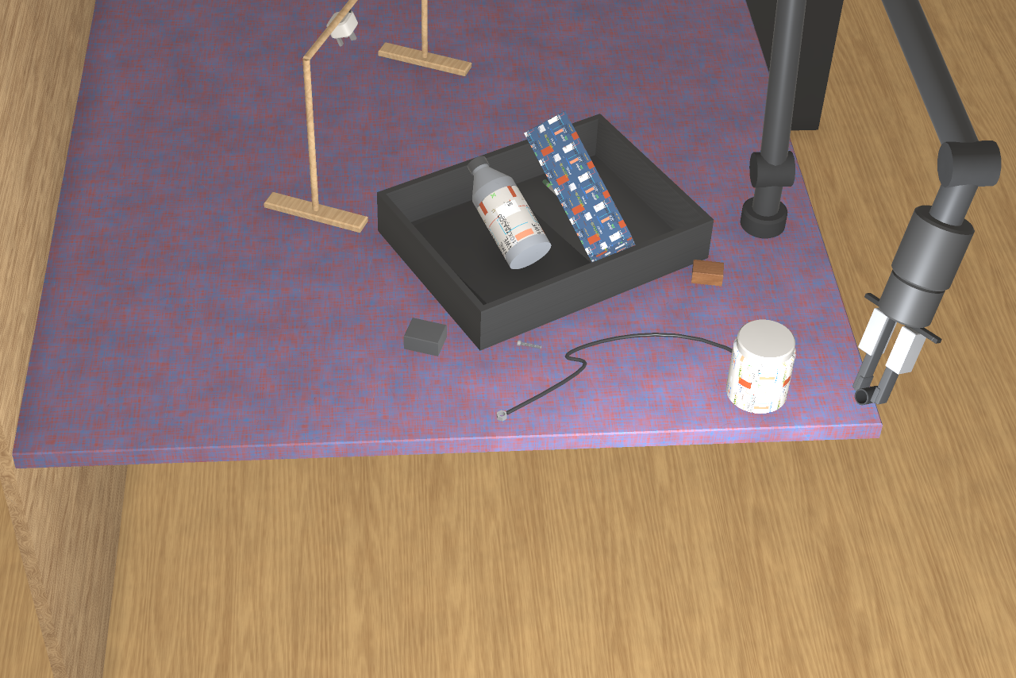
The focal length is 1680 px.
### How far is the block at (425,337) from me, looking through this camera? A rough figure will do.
8 feet

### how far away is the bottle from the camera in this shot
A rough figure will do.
8 feet

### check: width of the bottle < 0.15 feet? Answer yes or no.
no

